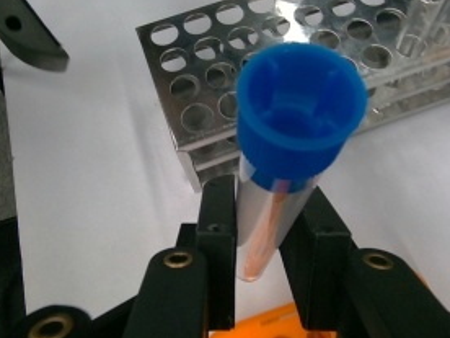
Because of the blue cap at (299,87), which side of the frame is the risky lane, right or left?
right
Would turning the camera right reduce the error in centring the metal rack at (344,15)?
yes
